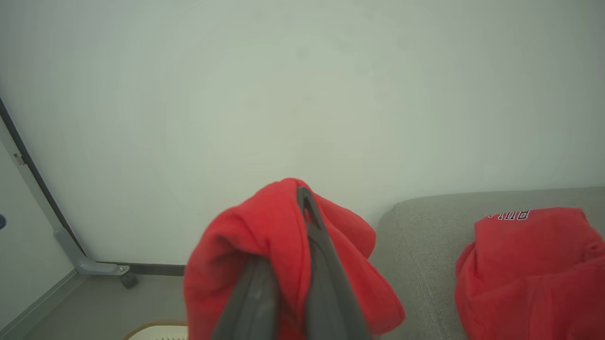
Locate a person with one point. Not in frame
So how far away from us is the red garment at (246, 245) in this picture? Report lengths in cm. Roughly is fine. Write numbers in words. Seven centimetres
